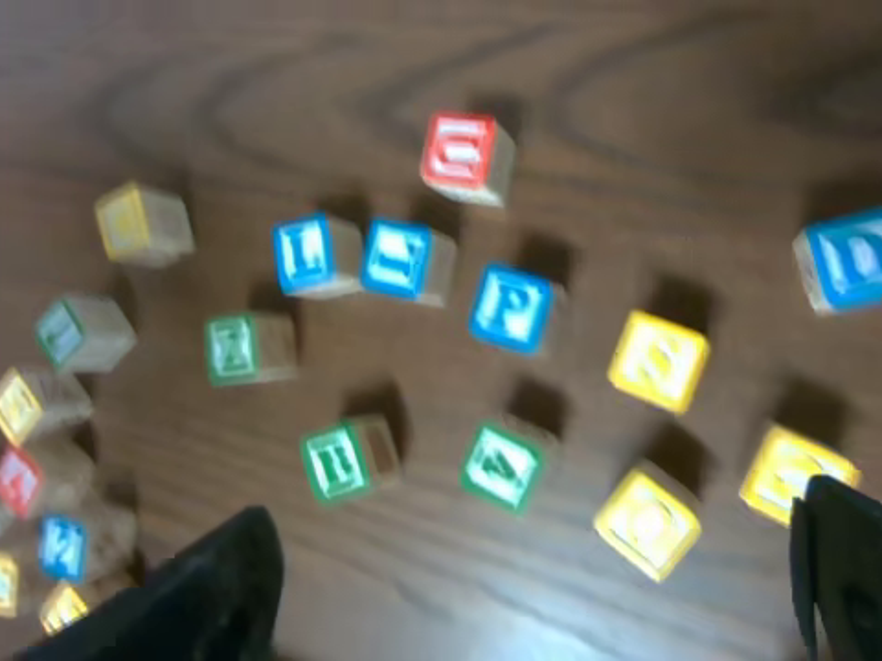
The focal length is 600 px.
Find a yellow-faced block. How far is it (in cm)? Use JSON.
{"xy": [794, 458], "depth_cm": 21.3}
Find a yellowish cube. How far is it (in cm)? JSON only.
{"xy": [660, 358], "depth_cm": 22.9}
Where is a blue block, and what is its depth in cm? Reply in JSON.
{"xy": [855, 259], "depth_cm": 21.1}
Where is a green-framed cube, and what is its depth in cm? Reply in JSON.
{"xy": [252, 336], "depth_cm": 28.5}
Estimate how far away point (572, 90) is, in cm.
27.5
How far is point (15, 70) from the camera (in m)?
0.384
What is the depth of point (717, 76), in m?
0.256
